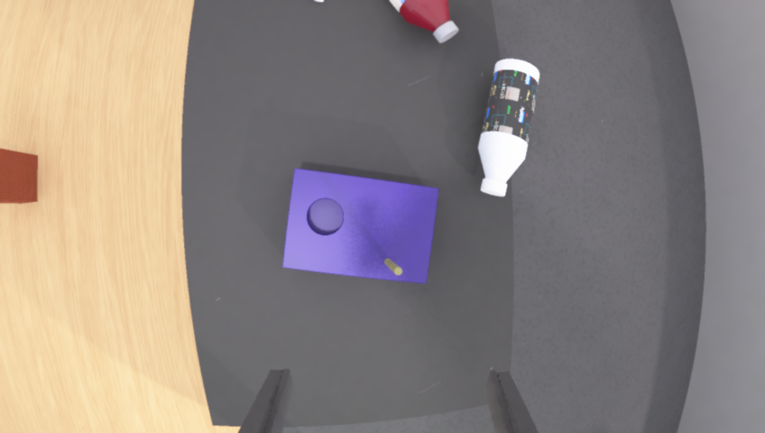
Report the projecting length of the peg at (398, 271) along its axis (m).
0.063
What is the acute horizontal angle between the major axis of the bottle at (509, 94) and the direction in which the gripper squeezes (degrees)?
75
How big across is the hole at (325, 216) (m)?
0.039
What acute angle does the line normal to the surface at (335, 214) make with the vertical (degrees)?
0
